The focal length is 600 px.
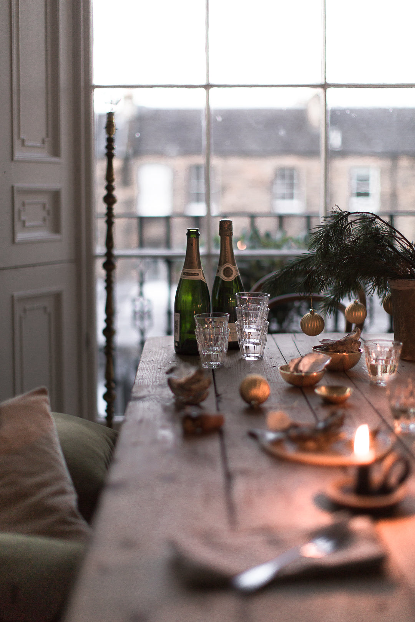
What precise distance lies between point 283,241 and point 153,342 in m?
1.33

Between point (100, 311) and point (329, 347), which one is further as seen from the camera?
point (100, 311)

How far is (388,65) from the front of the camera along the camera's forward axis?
273 centimetres

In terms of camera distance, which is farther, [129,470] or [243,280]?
[243,280]

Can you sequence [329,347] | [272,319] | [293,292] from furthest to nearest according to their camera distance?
[272,319] → [293,292] → [329,347]

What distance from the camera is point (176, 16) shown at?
271 centimetres

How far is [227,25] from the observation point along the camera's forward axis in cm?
270

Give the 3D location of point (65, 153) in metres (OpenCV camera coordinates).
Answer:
(-0.63, -0.70, 2.66)

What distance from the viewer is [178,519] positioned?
0.69 meters

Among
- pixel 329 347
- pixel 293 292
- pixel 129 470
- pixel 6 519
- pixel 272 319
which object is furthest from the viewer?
pixel 272 319

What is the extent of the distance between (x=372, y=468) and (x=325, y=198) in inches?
85.8

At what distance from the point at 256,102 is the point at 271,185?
380mm

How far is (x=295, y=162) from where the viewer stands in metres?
2.79

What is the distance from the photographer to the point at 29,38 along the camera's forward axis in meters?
2.44

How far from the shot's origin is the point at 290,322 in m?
2.96

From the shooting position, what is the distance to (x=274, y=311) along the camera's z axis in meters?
2.98

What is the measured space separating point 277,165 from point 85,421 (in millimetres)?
1665

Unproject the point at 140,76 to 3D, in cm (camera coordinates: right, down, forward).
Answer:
(-31, -107, 273)

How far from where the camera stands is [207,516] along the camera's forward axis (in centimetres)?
69

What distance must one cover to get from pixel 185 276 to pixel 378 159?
1.61 metres

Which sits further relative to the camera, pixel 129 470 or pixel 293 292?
pixel 293 292

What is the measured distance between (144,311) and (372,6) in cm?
178

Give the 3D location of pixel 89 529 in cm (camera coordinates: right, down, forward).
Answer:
(-20, 38, 104)
